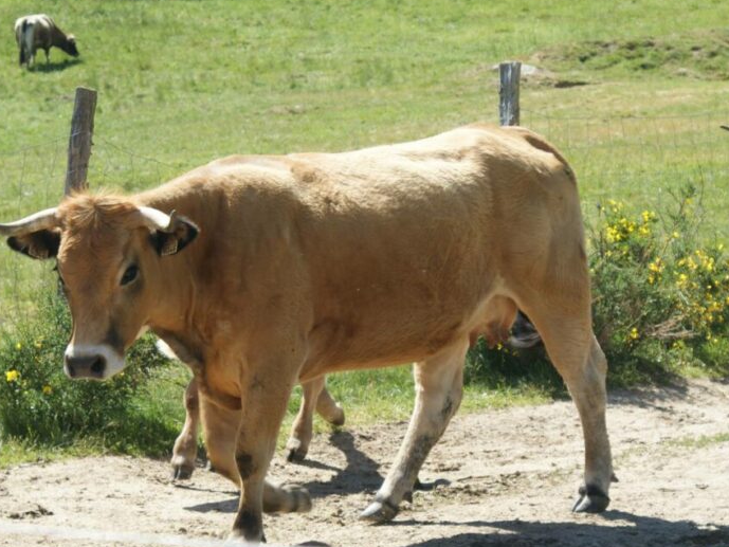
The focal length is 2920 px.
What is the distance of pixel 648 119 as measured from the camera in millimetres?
47745

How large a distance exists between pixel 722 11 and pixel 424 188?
56507 millimetres

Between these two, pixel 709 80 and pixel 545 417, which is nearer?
pixel 545 417

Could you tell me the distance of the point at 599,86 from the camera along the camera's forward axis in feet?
190

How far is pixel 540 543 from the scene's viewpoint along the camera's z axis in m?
14.4

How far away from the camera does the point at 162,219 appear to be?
13458mm

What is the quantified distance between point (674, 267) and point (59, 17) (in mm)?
55923

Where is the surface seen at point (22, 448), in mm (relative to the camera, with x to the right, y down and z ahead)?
(-2208, 1128, 18858)

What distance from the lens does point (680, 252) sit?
25.9 meters

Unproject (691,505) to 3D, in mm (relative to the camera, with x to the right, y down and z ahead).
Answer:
(1773, 1257, 15848)

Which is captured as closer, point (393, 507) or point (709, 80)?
point (393, 507)

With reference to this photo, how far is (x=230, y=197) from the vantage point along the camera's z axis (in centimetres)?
1445

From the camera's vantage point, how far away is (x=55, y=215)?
543 inches

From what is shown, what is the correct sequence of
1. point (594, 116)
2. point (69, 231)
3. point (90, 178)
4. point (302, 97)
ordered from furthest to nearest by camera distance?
1. point (302, 97)
2. point (594, 116)
3. point (90, 178)
4. point (69, 231)

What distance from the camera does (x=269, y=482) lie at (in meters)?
14.8

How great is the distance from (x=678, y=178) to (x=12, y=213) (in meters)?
8.59

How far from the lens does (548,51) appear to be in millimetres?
63891

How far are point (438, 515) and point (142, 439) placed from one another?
3665 mm

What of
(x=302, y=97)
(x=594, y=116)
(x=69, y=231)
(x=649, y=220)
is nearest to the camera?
(x=69, y=231)

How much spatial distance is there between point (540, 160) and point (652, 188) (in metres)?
20.7

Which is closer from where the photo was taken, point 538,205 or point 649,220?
point 538,205

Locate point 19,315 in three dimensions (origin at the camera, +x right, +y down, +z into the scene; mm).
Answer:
(-2646, 325, 22391)

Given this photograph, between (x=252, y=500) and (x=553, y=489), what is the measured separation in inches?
142
